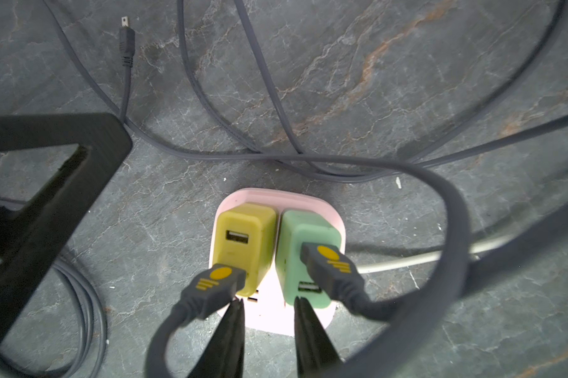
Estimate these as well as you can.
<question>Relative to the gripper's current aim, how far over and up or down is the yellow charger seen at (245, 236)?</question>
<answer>You'd go 14 mm left and 18 mm up.</answer>
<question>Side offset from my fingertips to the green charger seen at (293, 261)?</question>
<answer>About 11 mm right, I think.</answer>
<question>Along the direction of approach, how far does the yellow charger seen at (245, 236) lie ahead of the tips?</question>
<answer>Something like 26 mm.</answer>
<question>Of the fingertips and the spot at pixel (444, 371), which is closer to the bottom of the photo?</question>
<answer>The spot at pixel (444, 371) is closer to the bottom edge than the fingertips.</answer>
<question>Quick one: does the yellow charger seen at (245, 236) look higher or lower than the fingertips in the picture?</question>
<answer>In the picture, the yellow charger seen at (245, 236) appears higher than the fingertips.</answer>
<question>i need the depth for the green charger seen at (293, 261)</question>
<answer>The depth is 106 mm.</answer>
